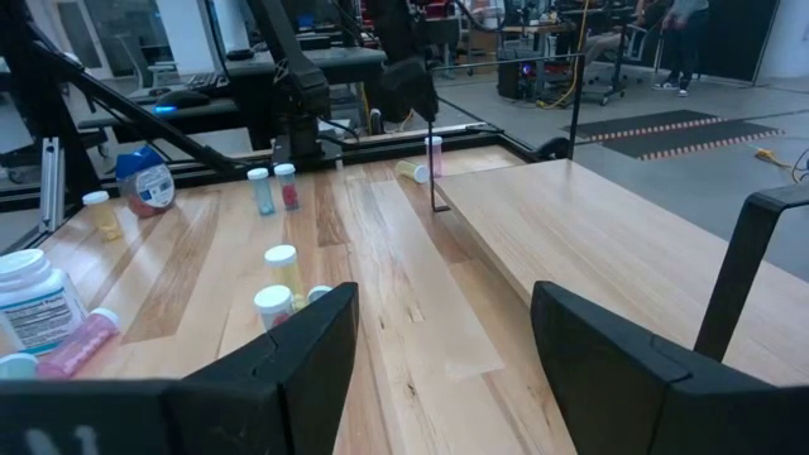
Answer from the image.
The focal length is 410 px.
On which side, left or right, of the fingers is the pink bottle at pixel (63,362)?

left

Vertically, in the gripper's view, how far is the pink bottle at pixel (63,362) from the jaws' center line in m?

down 0.159

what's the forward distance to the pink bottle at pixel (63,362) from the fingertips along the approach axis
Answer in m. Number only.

0.171

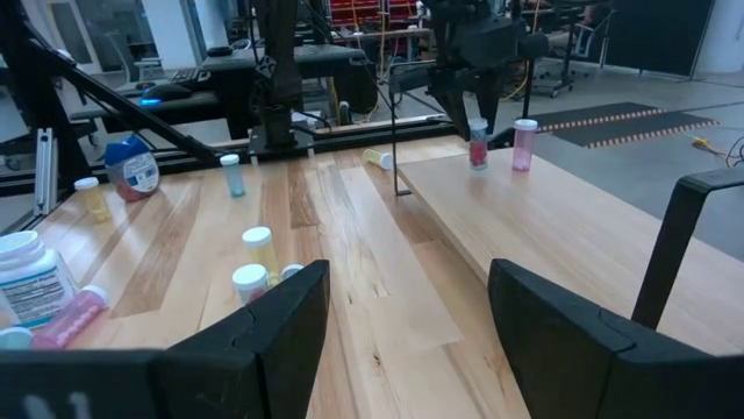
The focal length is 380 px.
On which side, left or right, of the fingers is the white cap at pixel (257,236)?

left

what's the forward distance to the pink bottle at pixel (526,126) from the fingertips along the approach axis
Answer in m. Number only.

0.371

